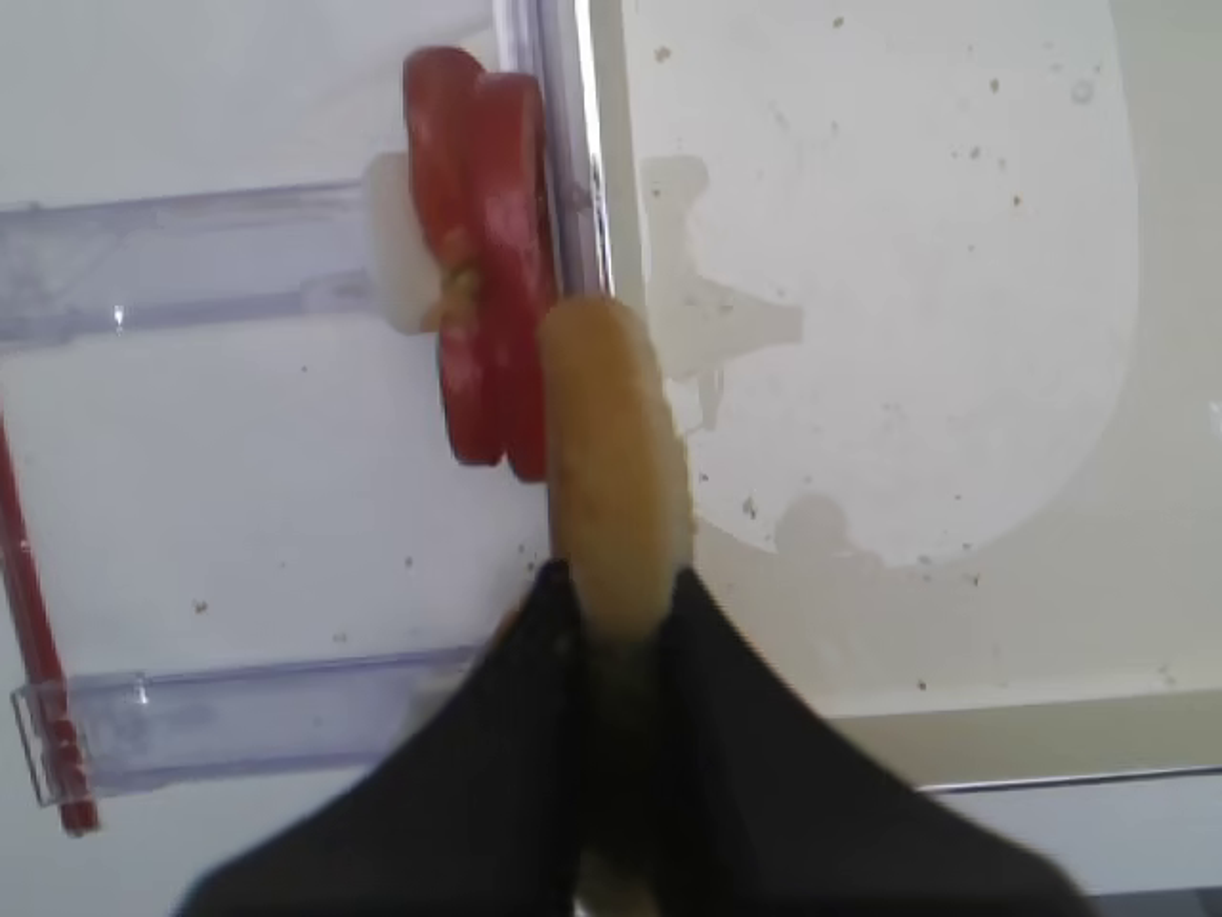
The length of the tomato slices seen at column 478, row 363 is what? (Unit: centimetres) Roughly is fine.

In the real world, the longest dimension of the tomato slices seen at column 478, row 363 is about 9 centimetres.

Can you measure the tomato slices seen at column 478, row 363 to the tray seen at column 915, row 629? (Unit: centimetres) Roughly is fine.

Taking depth into account, the tomato slices seen at column 478, row 363 and the tray seen at column 915, row 629 are 16 centimetres apart.

Tell me the distance from the viewpoint to the tray seen at column 915, row 629. (Unit: centimetres) Roughly is fine.

Seen from the camera, the tray seen at column 915, row 629 lies at a depth of 28 centimetres.

